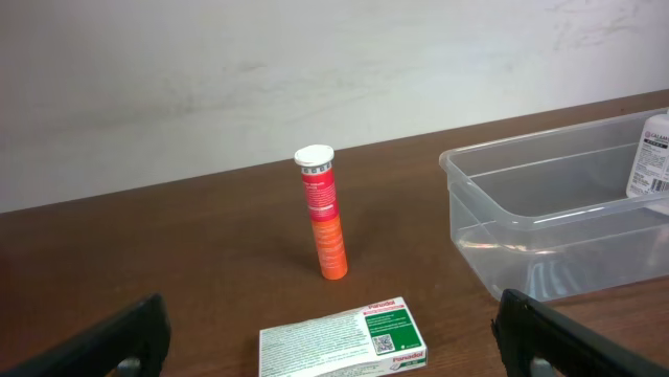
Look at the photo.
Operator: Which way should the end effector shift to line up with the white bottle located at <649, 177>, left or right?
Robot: Right.
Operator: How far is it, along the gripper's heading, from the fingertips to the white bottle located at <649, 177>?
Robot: 257mm.
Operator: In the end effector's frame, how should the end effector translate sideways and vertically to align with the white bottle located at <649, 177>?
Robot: Right 334mm and down 74mm.
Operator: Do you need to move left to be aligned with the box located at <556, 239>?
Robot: No.
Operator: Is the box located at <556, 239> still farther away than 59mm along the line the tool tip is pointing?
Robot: Yes.
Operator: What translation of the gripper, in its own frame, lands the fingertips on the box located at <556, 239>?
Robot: Right 160mm, down 67mm and forward 132mm.
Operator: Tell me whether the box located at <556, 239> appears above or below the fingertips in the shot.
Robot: Above.
